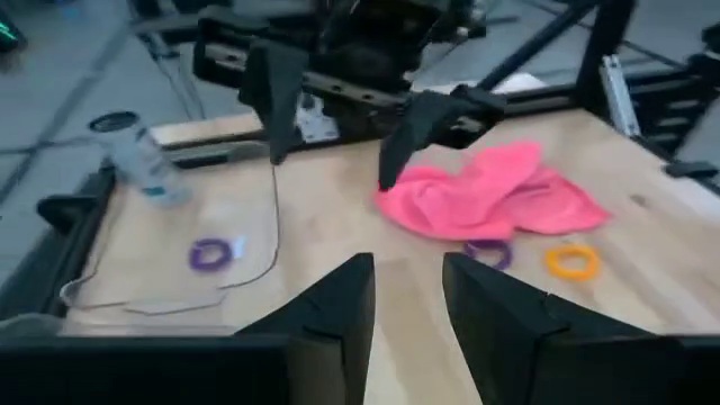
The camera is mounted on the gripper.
Input: What would a ruler say the can is, lengthwise?
Output: Roughly 5.2 in.
Input: What would you say the width of the can is?
Output: Just about 2.2 in.
Input: Find the distance between the can and the camera.
Output: It's about 15.7 in away.
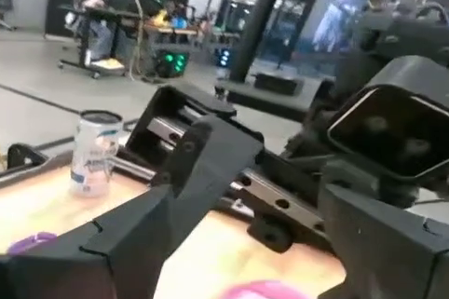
Input: Find the distance between the can and the camera.
Output: It's about 16.0 in away.
